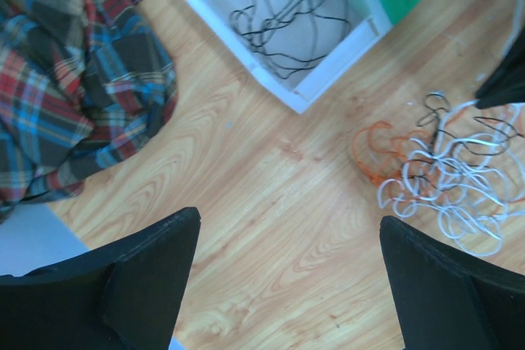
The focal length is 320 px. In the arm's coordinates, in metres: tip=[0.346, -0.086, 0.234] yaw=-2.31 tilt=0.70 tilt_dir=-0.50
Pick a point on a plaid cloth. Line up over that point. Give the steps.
Plaid cloth: at (76, 89)
Going straight down, the gripper lands at: (328, 158)
Error right in the picture ≈ -0.292 m
Error up in the picture ≈ 0.074 m
Picture right, in the arm's axes = (cos(yaw), sin(yaw)) = (cos(-2.31), sin(-2.31)) = (-0.674, -0.739)
Picture up, in the arm's axes = (-sin(yaw), cos(yaw)) = (0.739, -0.674)
Move = error right × picture right + error up × picture up = -0.292 × (-0.674, -0.739) + 0.074 × (0.739, -0.674) = (0.251, 0.166) m
Goal = tip + move = (0.346, -0.086) + (0.251, 0.166) = (0.597, 0.080) m
Length of the move = √(0.251² + 0.166²) = 0.301 m
Already lined up (within 0.02 m)? 0.301 ≥ 0.02, so no
